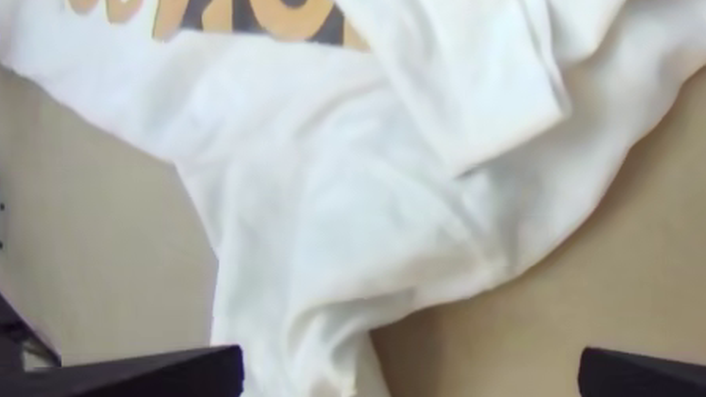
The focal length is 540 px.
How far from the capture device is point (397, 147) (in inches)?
7.91

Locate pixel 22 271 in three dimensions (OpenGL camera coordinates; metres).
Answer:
(-0.318, -0.065, -0.445)

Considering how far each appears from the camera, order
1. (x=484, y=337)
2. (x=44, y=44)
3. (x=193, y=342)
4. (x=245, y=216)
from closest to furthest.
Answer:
(x=484, y=337), (x=245, y=216), (x=193, y=342), (x=44, y=44)

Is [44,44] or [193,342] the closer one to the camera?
[193,342]

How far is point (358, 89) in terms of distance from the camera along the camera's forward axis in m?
0.234

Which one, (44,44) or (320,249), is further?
(44,44)

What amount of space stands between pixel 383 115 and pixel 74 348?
0.347 metres

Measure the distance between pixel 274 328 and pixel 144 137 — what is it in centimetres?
16.1

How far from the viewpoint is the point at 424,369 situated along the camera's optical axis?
9.20 inches

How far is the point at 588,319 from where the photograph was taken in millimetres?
195

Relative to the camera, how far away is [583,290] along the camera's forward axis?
19.5 cm

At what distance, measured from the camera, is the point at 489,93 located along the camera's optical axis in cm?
17.1

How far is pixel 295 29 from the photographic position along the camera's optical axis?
0.854 feet

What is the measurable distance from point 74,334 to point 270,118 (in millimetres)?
272

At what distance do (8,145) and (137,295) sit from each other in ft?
0.828

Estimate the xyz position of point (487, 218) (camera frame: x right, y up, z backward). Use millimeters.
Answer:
(46, -7, -181)

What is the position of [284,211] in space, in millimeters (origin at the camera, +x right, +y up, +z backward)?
(-34, -6, -268)

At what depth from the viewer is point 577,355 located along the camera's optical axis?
0.198 metres

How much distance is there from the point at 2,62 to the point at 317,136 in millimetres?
425

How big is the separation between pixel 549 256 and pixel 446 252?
4.9 cm

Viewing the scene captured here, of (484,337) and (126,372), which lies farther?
(484,337)

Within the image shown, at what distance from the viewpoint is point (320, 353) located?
194 millimetres

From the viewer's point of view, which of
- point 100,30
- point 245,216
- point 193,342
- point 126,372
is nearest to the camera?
point 126,372
